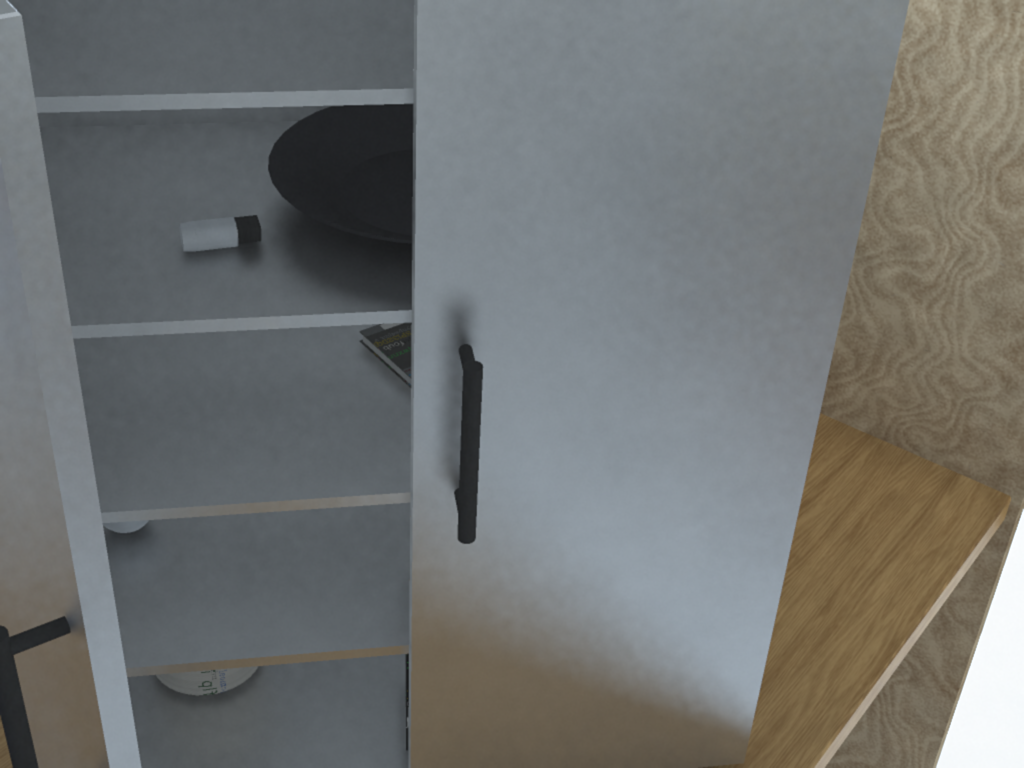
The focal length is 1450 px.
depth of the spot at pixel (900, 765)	159.9 cm
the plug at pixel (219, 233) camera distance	84.5 cm
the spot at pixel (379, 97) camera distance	73.3 cm
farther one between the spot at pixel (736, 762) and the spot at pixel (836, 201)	the spot at pixel (736, 762)
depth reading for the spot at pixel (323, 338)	102.1 cm
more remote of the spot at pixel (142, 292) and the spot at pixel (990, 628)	the spot at pixel (990, 628)
